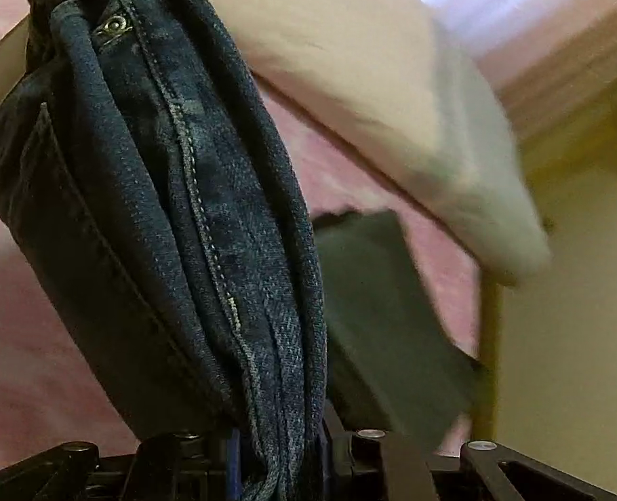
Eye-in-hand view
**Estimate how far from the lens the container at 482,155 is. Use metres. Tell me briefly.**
This photo doesn't show any container.

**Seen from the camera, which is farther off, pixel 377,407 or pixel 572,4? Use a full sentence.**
Checking pixel 377,407 against pixel 572,4, the farther from the camera turns out to be pixel 572,4.

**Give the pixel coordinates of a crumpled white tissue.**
I can't answer that: there isn't a crumpled white tissue in the photo.

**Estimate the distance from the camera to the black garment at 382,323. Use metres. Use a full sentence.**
The black garment at 382,323 appears at a camera distance of 0.618 meters.

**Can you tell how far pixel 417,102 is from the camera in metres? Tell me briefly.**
The photo places pixel 417,102 at a depth of 0.937 meters.

